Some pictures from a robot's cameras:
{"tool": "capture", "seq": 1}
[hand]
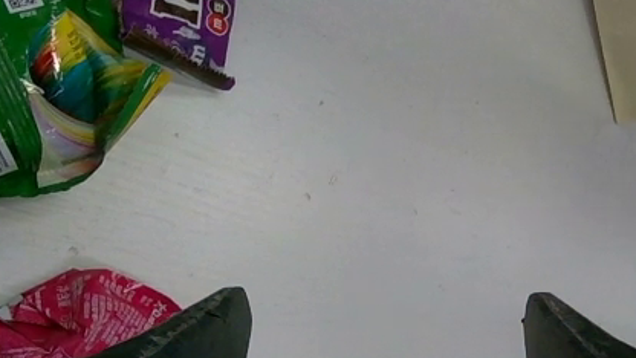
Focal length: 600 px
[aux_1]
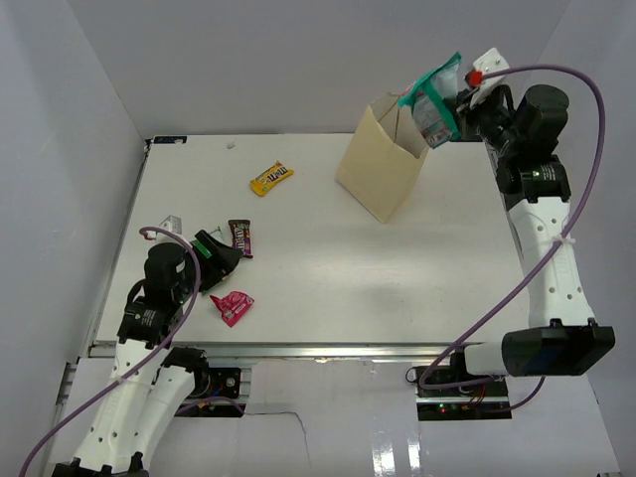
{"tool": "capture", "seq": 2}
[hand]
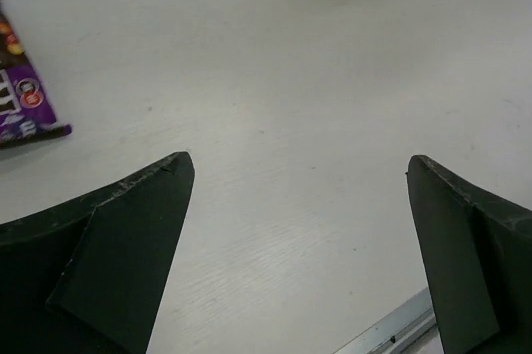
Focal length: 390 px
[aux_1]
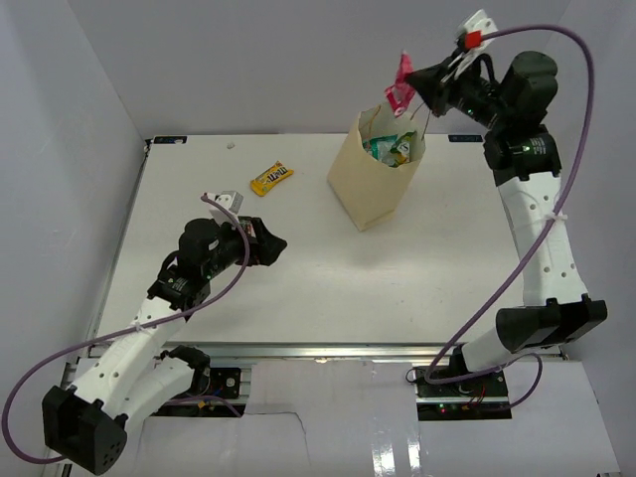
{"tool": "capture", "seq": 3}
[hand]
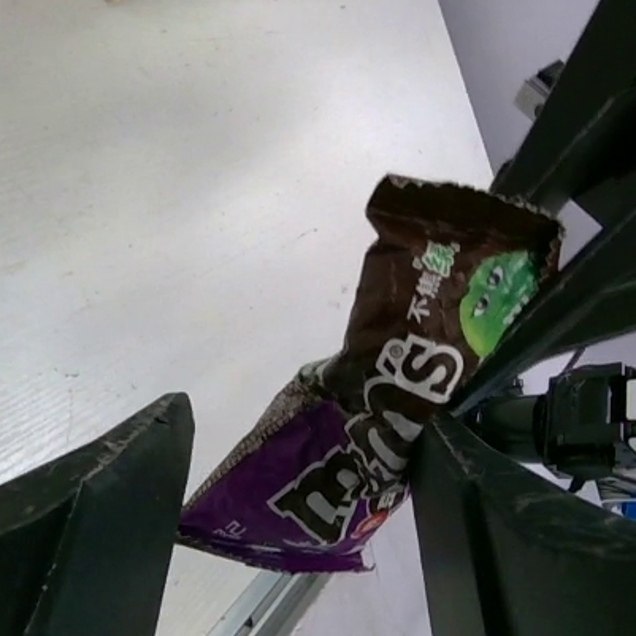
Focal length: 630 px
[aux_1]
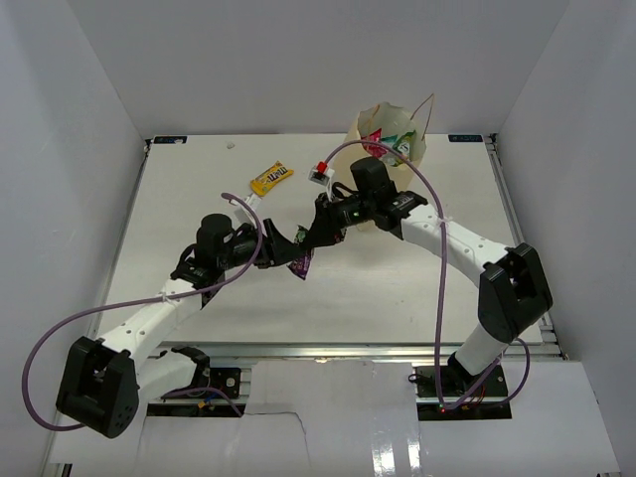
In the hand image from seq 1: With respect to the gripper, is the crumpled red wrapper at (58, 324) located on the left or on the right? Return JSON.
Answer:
{"result": "left"}
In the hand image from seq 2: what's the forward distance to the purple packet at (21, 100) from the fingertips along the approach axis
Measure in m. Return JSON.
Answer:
{"result_m": 0.088}
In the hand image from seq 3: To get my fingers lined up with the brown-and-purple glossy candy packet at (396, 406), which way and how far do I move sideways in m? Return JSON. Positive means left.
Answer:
{"left_m": -0.021}
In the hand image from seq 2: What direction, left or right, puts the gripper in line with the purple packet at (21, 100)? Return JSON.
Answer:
{"result": "left"}
